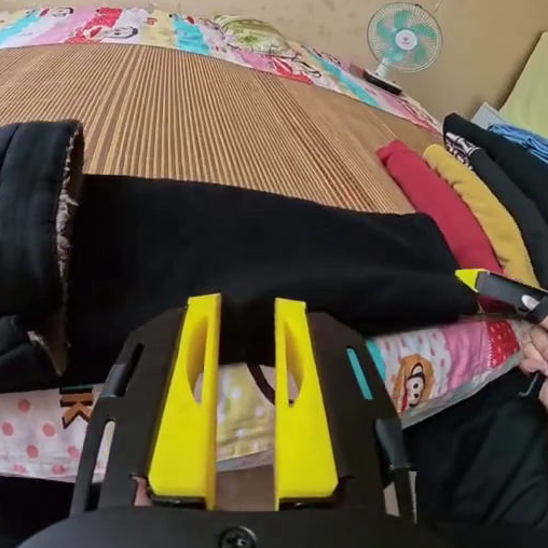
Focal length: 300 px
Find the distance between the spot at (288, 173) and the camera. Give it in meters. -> 0.453 meters
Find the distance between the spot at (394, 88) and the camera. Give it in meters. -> 1.394 meters
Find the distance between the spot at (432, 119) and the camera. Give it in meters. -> 1.382 meters
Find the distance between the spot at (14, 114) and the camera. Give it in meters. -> 0.331 meters
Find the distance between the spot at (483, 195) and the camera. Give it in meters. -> 0.474 meters
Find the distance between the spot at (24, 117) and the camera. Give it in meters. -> 0.333 meters
